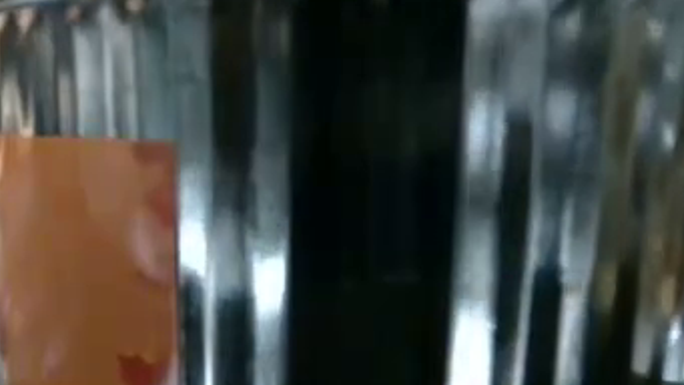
Distance from the fingertips to the orange label at [81, 347]: 5.8 centimeters.
